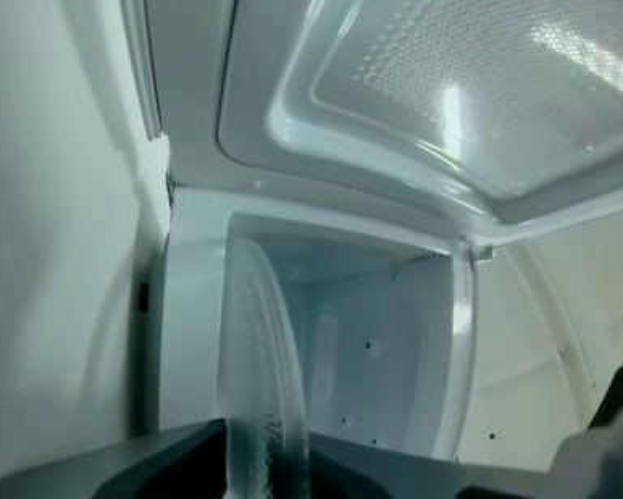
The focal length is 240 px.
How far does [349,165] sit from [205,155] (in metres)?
0.06

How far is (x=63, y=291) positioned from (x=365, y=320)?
11.62 inches

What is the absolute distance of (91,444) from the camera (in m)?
0.05

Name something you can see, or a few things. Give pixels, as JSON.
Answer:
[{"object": "turntable plate", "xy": [259, 369]}, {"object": "door", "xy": [494, 46]}]

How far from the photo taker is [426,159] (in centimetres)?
11.4

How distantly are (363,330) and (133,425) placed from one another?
0.27 metres

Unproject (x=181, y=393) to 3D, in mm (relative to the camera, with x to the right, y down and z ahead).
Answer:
(-57, 66, 87)

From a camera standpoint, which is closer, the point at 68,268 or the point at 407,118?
the point at 68,268

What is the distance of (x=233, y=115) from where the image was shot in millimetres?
73

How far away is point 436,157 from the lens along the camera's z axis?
113mm

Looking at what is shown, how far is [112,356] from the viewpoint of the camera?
0.241 feet

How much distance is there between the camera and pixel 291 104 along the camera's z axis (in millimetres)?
82

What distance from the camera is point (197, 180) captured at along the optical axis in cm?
10.2

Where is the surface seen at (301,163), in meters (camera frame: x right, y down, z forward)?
(-0.003, -0.034, 0.100)

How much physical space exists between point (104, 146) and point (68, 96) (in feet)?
0.09

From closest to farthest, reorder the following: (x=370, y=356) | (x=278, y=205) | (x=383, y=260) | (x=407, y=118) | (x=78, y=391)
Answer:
(x=78, y=391) → (x=407, y=118) → (x=278, y=205) → (x=383, y=260) → (x=370, y=356)

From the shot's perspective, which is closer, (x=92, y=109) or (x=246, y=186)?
(x=92, y=109)

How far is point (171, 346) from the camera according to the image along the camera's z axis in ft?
0.30
